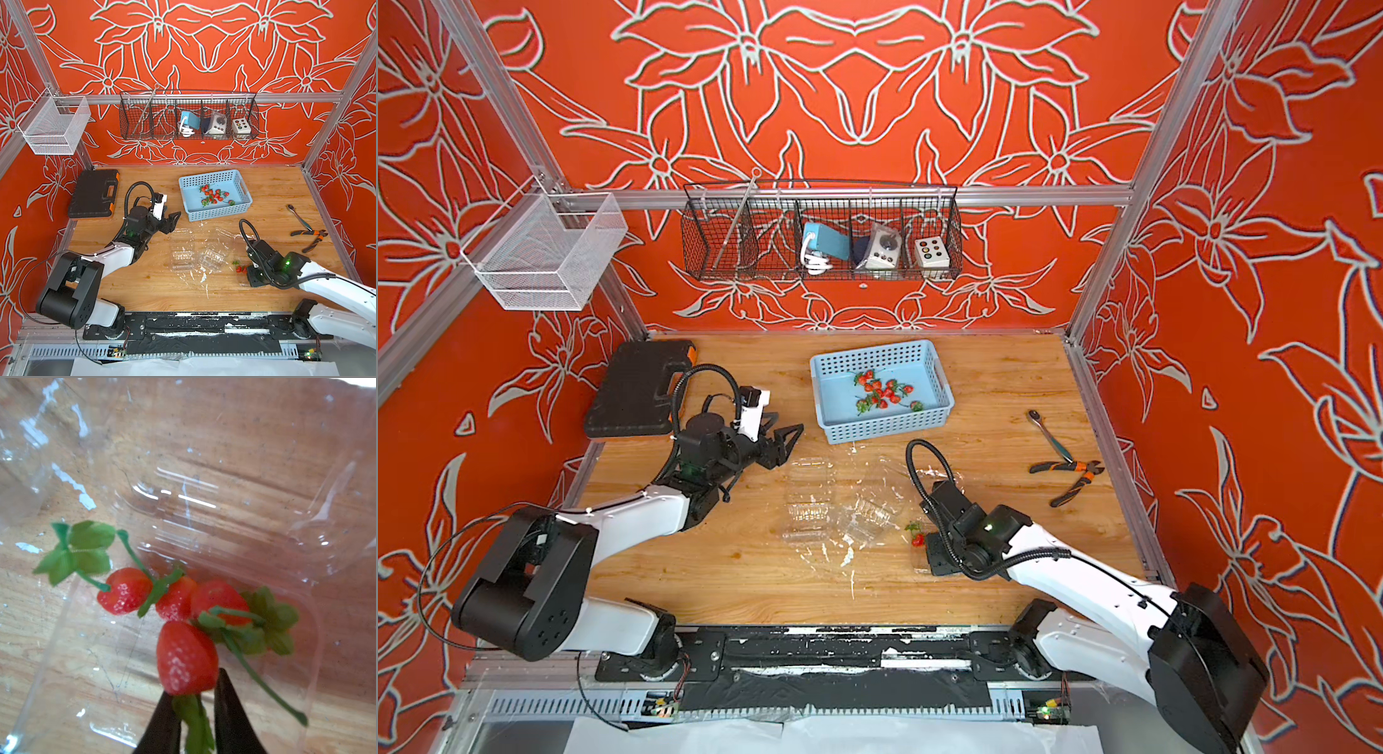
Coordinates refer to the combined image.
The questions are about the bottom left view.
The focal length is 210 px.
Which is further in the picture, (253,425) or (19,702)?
(19,702)

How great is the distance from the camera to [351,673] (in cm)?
10.6

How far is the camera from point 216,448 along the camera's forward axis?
0.099 m

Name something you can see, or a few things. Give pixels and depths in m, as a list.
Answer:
- container [185,502]: 0.106 m

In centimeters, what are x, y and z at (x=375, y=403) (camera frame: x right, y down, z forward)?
(8.1, -6.5, 8.5)

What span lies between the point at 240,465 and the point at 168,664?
0.283 ft

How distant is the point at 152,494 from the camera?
0.356 ft

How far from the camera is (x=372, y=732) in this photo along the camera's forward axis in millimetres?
109

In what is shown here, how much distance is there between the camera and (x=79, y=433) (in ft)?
0.360

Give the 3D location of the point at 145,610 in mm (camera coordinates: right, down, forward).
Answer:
(-19, 18, 94)

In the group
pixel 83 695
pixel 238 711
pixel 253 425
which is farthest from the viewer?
pixel 83 695

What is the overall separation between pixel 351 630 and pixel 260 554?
5.8cm

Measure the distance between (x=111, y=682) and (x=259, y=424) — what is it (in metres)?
0.154

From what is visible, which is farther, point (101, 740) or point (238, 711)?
point (101, 740)

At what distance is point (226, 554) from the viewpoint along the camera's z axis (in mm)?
107

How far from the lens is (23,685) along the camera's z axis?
0.473ft

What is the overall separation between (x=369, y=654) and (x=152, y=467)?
14.2cm

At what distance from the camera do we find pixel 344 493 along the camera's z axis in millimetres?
93
